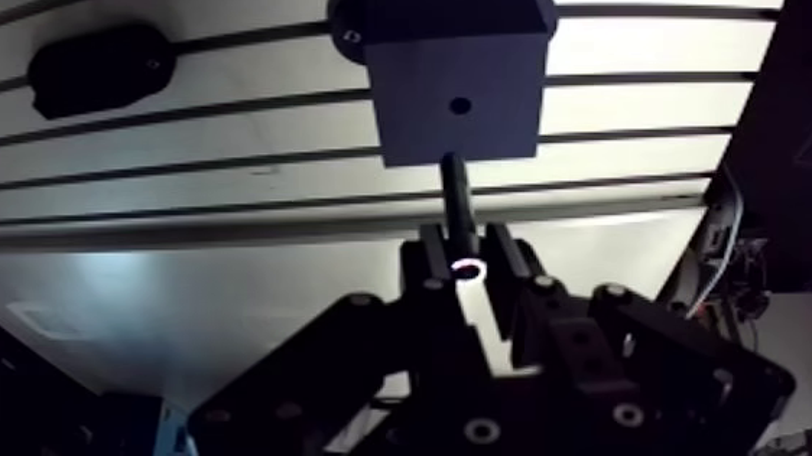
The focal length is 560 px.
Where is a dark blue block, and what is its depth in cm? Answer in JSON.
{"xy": [457, 57], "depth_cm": 21.5}
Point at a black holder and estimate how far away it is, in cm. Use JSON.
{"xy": [97, 69], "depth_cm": 28.6}
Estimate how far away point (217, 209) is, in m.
0.422
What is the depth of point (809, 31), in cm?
126.6
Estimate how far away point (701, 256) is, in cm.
42.7
